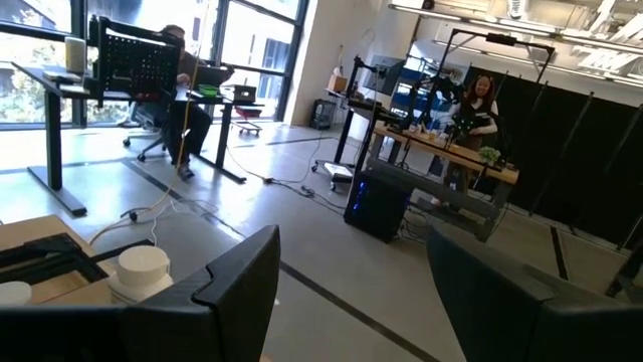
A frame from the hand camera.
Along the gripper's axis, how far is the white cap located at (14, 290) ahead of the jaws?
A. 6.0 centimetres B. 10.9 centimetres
B. 10.9 centimetres
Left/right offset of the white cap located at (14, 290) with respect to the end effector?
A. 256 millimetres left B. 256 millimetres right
A. 256 millimetres left
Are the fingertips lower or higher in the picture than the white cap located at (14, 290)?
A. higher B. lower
A. higher
